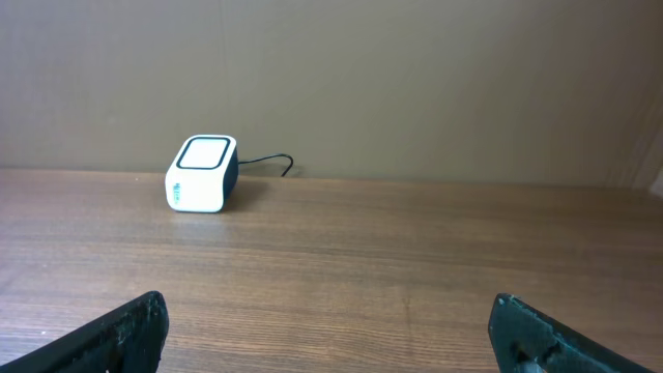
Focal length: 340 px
Q1. Measure the straight-line distance from the spot at pixel column 494, row 230 to the spot at pixel column 141, row 238.
(A) 27.5 cm
(B) 15.5 cm
(C) 48.9 cm
(D) 8.7 cm
A1. (C) 48.9 cm

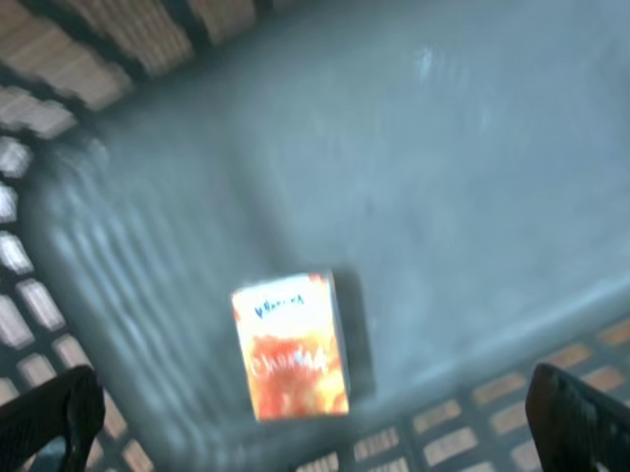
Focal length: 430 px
Q2. Measure the straight-line distance from the spot at pixel column 200, row 430 to the spot at pixel column 505, row 100.
(A) 42.6 cm
(B) 69.0 cm
(C) 26.2 cm
(D) 16.2 cm
A2. (C) 26.2 cm

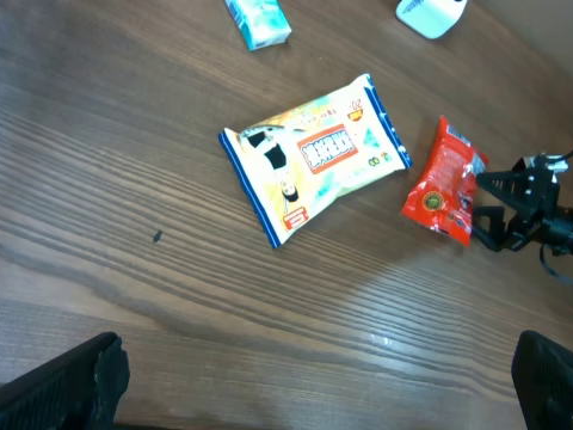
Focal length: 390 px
Q3. Measure the straight-line distance from the spot at pixel column 251, row 288 to the spot at pixel column 561, row 394.
(A) 51.5 cm
(B) 36.1 cm
A3. (B) 36.1 cm

